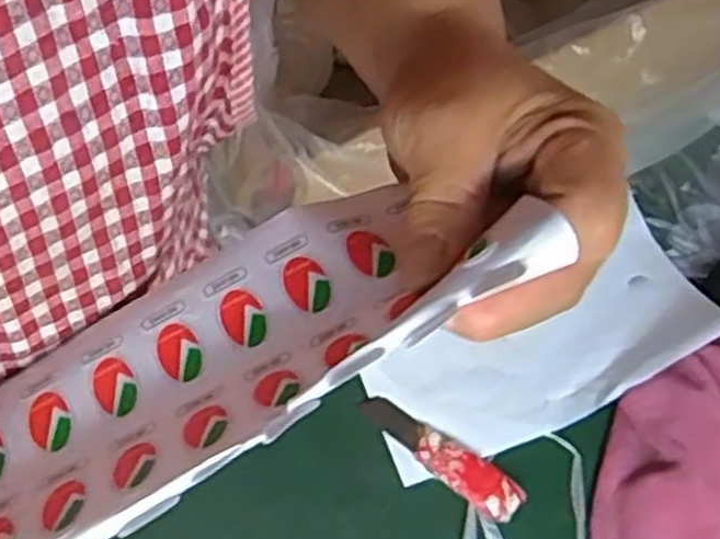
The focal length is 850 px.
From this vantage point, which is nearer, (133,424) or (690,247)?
(133,424)

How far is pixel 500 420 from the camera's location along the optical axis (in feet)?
1.837

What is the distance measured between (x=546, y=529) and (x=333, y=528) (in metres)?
0.127

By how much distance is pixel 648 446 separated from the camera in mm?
546

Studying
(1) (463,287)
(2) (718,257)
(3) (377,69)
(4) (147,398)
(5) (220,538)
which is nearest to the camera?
(1) (463,287)

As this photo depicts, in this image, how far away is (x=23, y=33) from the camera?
194 mm

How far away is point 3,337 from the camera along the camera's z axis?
0.257 metres

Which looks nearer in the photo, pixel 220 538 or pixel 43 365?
pixel 43 365

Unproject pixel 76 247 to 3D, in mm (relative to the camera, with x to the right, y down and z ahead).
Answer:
(-85, -7, 248)

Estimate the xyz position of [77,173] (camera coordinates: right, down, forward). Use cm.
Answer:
(-7.8, -2.6, 22.8)

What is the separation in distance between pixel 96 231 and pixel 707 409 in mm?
414

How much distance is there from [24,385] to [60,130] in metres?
0.093

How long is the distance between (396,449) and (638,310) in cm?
18.7

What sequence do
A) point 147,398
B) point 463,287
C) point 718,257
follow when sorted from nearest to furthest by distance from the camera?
point 463,287, point 147,398, point 718,257

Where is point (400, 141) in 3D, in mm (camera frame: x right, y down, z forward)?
(12, -41, 271)

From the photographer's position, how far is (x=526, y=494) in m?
0.537

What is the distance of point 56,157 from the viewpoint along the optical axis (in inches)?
8.64

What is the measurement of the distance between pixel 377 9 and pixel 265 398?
159 millimetres

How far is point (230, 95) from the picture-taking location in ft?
0.894

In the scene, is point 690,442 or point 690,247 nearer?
point 690,442

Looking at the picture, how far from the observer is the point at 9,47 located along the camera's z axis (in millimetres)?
193

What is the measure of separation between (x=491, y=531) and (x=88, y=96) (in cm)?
40.2

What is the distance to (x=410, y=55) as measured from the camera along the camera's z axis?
0.293m
